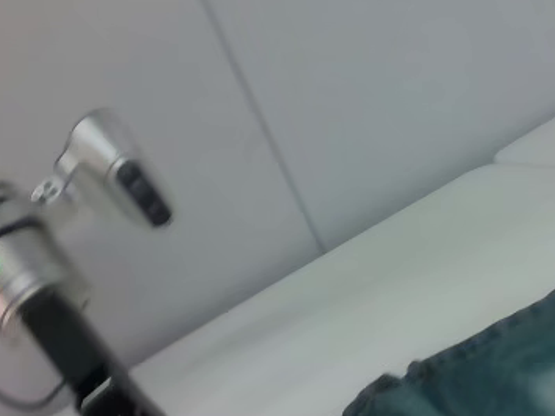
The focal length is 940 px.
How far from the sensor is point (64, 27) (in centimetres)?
86.5

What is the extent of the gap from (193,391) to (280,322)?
0.102m

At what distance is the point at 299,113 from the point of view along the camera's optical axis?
0.948 meters

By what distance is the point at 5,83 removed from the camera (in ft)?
2.797

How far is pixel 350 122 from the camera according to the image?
0.966 metres

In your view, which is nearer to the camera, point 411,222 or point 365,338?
point 365,338

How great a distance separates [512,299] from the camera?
64.9cm

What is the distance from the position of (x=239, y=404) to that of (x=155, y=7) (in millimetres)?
387

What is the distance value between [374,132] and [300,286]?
18.8cm

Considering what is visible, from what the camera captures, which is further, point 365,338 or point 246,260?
point 246,260

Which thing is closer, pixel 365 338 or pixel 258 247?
pixel 365 338

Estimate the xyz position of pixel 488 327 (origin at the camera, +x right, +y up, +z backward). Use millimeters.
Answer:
(137, -78, -606)

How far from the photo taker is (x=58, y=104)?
87.0 cm

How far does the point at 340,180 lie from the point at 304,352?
0.276m

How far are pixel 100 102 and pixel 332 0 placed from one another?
0.813 feet

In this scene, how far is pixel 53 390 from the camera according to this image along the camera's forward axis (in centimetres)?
88.4

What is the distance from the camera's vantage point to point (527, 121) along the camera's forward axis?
3.366 feet

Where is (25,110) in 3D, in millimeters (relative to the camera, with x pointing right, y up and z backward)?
(-221, 86, -861)

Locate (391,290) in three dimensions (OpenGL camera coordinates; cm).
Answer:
(9.4, -6.8, -77.7)

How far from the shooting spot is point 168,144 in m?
0.909

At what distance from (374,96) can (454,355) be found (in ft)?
1.413
